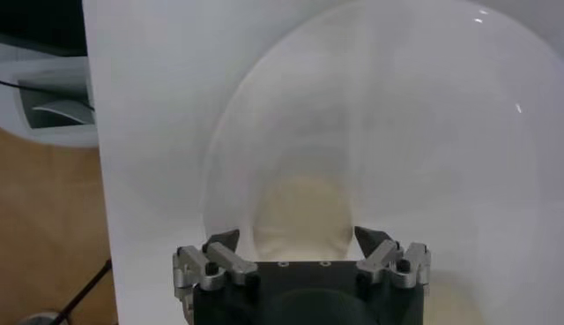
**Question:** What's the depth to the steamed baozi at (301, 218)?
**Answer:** ~23.1 cm.

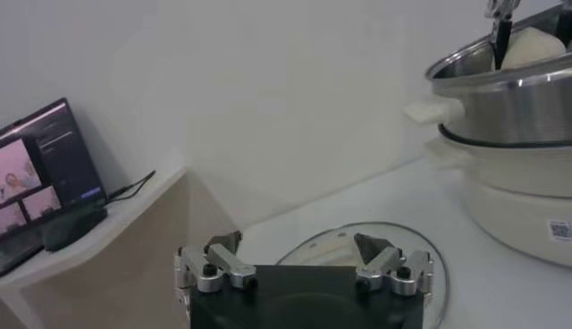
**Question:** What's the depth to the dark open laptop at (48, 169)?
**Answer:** ~66.9 cm.

